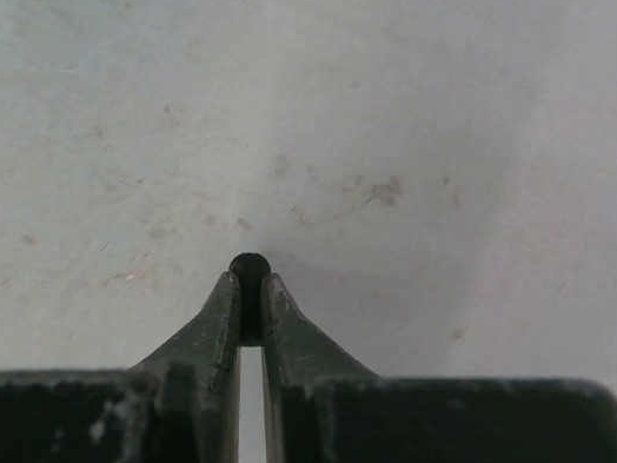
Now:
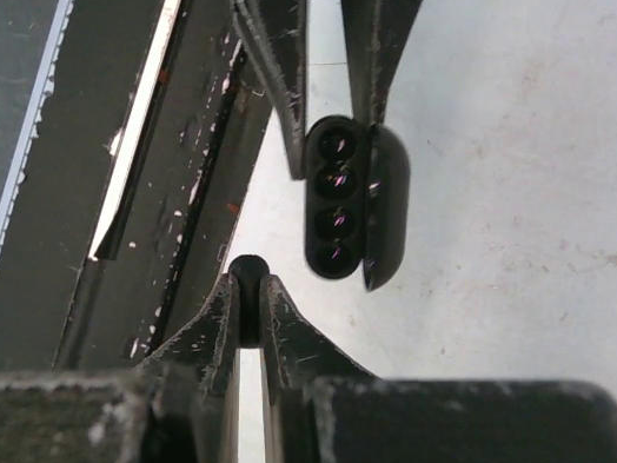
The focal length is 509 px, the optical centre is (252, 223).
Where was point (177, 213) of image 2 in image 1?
out of view
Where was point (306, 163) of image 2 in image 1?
moved
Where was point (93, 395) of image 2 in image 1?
on the gripper
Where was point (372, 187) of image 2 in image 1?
moved
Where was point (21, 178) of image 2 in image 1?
out of view
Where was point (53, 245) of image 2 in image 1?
out of view
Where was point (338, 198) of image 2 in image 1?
moved
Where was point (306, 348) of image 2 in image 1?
on the gripper
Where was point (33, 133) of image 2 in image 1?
out of view
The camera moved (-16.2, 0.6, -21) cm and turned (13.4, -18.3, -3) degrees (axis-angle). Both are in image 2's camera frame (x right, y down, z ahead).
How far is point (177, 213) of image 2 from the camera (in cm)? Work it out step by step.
Same point in image 1: out of view, so can't triangulate
Estimated depth ≈ 35.5 cm
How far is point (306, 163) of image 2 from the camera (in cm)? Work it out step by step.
Same point in image 1: it moved, so can't triangulate
Estimated depth ≈ 19.8 cm
